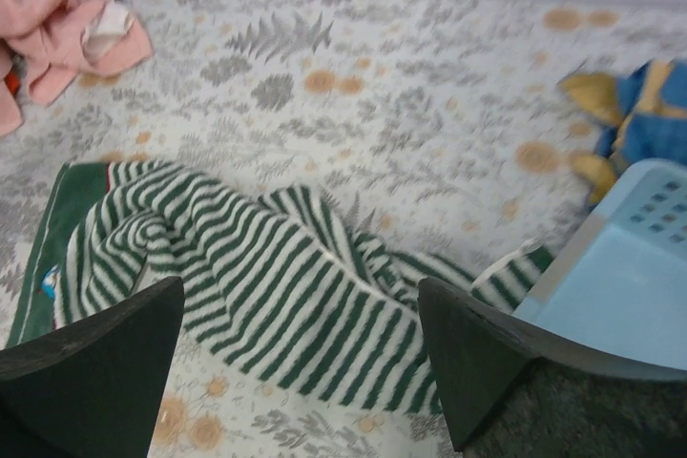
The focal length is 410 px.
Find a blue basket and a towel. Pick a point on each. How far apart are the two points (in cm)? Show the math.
Blue basket: at (614, 298), depth ≈ 33.6 cm
Towel: at (300, 286), depth ≈ 36.7 cm
Offset in the image plane ≈ 25.9 cm
Depth offset = 36.7 - 33.6 = 3.1 cm
Distance = √(offset in the image plane² + depth offset²) = √(25.9² + 3.1²) = 26.1 cm
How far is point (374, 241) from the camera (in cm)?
36.4
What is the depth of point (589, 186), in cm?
38.4
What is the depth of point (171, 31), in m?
0.63
